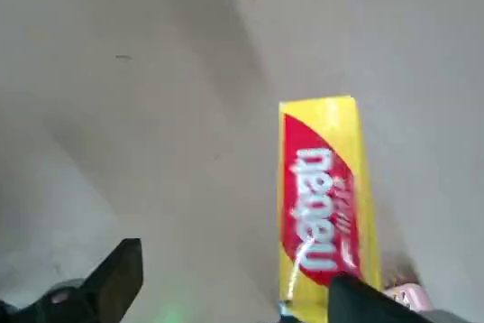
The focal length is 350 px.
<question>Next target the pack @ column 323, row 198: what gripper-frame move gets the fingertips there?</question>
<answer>3.4 cm right; 2.1 cm up; 0.2 cm forward</answer>
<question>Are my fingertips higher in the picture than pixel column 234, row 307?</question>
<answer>yes</answer>
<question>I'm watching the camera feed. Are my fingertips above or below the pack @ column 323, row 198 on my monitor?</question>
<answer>below</answer>
